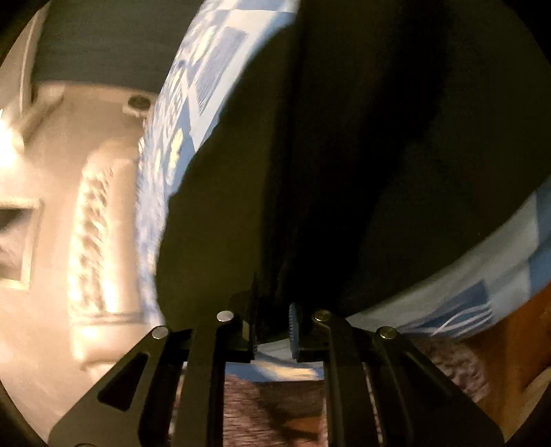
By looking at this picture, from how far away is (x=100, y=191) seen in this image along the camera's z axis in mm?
1142

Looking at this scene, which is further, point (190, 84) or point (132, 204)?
point (132, 204)

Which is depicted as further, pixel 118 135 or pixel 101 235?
pixel 118 135

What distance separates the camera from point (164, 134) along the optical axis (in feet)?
1.93

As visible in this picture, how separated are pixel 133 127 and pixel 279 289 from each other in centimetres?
248.2

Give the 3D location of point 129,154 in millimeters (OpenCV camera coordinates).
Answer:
(-1198, -585, 1378)

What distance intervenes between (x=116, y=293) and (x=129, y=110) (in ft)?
6.86

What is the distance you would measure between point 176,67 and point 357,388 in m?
1.15

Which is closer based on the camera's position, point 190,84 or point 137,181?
point 190,84

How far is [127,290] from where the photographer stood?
2.962 ft

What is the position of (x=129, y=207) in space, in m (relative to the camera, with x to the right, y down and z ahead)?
(-0.970, -0.117, 1.172)

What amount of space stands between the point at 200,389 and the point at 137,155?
6.065 feet

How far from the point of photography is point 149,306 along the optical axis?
832mm

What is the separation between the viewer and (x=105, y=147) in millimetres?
1340

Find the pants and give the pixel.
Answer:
[362, 155]

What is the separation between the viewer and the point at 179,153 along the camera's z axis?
1.219 feet

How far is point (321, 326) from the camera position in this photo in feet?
0.24

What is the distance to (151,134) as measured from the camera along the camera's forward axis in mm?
1029
